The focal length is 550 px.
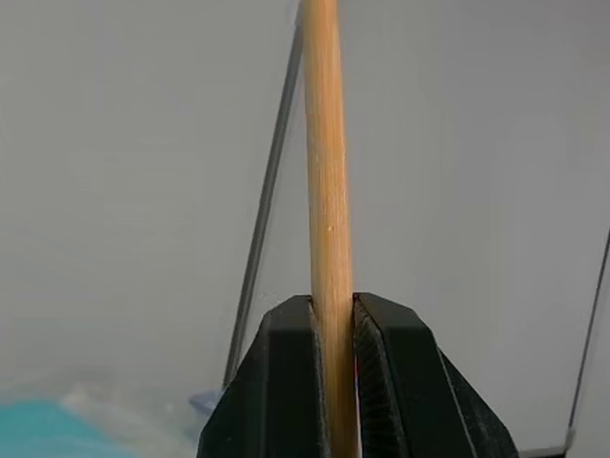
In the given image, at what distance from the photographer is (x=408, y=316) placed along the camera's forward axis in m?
0.08

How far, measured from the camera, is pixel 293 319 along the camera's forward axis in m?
0.08

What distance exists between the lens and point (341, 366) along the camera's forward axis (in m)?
0.09

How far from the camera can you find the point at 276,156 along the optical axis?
860 millimetres

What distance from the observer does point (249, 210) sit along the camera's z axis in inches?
33.65

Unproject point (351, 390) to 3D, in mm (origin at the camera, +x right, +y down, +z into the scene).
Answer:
(7, 26, 86)

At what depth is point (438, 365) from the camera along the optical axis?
0.07 metres

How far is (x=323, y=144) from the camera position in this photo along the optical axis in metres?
0.10

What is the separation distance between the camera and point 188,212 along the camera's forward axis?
2.636ft

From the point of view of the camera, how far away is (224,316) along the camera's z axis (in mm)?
854
